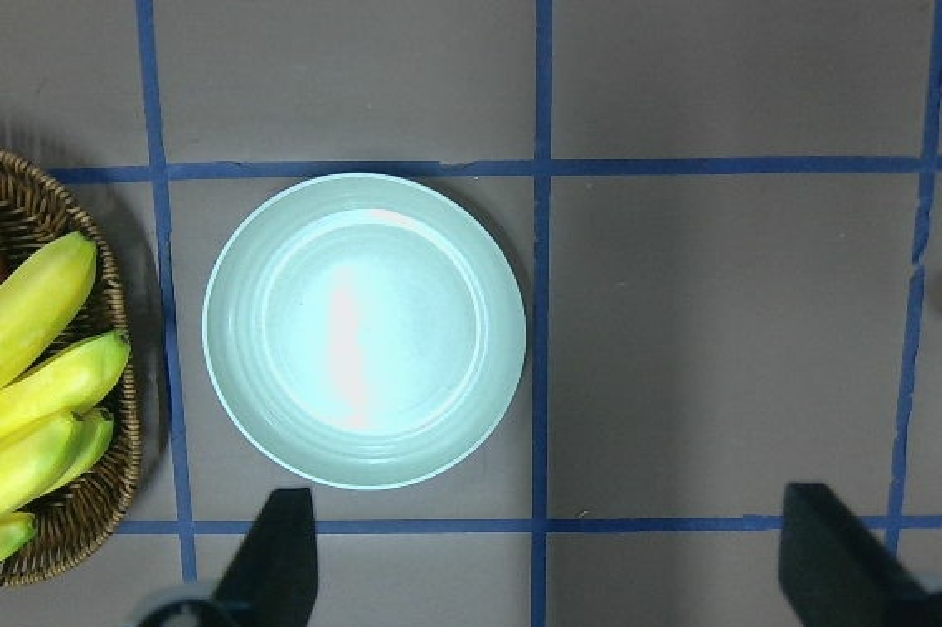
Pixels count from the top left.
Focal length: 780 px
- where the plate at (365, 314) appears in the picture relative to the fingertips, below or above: above
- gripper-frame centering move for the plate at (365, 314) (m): left 0.10, then down 0.03
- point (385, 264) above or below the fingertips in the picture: above
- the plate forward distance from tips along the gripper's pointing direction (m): 0.33
